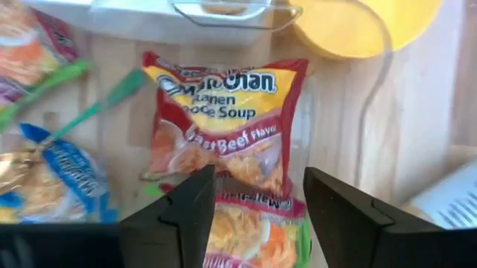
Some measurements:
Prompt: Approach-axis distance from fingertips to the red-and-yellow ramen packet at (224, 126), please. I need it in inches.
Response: 2.7in

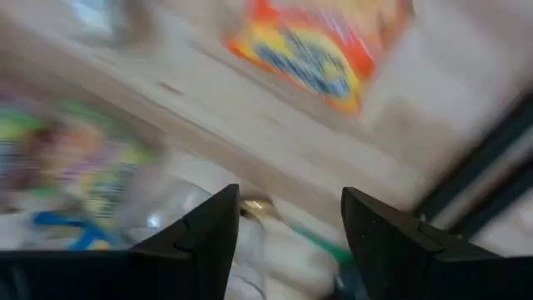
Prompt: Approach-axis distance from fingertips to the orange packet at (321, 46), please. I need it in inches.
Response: 6.6in

